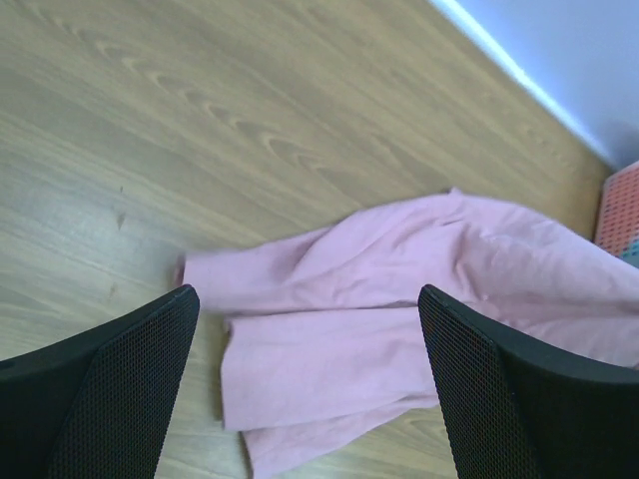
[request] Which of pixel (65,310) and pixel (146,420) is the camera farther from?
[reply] pixel (65,310)
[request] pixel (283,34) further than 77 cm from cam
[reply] no
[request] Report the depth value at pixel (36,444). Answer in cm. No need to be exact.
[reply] 7 cm
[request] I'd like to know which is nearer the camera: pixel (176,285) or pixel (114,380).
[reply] pixel (114,380)
